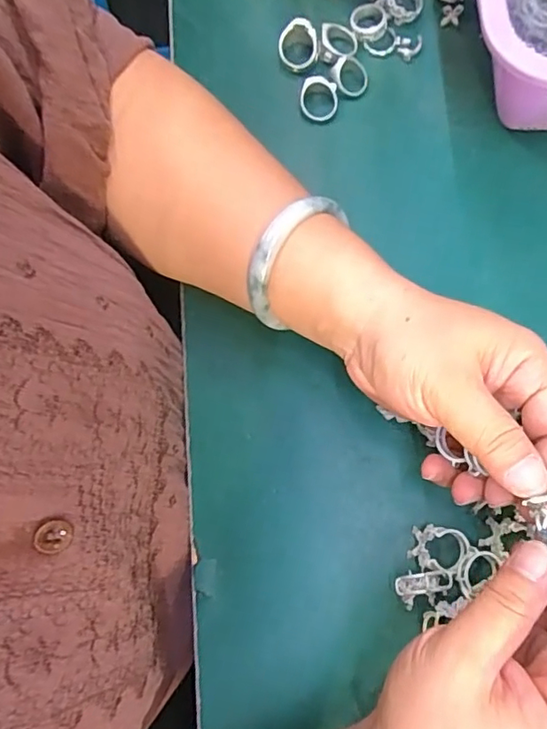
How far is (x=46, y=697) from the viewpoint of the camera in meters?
0.191

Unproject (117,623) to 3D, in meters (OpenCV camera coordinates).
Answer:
(-0.058, 0.104, 0.219)

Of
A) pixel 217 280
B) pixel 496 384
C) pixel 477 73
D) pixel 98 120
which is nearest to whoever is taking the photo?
pixel 496 384

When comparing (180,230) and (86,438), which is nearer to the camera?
(86,438)

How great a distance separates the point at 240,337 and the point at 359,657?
0.186 meters

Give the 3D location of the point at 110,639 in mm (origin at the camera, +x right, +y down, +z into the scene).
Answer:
(-59, 108, 215)

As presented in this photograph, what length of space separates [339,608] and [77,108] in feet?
0.862

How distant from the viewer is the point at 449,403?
0.203m

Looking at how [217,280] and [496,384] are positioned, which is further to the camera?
[217,280]

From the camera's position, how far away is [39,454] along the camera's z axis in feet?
0.672

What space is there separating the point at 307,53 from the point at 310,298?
0.205 meters

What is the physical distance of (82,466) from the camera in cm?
21.6

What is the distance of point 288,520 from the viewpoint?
0.289m

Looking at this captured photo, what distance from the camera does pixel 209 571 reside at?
11.37 inches

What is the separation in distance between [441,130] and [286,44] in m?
0.110

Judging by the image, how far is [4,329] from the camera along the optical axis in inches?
7.92

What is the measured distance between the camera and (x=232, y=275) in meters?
0.292

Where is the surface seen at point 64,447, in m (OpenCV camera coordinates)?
(-0.072, 0.033, 0.211)

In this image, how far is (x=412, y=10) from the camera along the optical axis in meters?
0.366

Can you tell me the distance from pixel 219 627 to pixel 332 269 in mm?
189

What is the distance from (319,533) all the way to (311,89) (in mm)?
268

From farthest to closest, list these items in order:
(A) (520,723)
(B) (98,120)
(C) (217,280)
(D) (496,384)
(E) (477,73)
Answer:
(E) (477,73)
(C) (217,280)
(B) (98,120)
(D) (496,384)
(A) (520,723)

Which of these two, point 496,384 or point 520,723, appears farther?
point 496,384
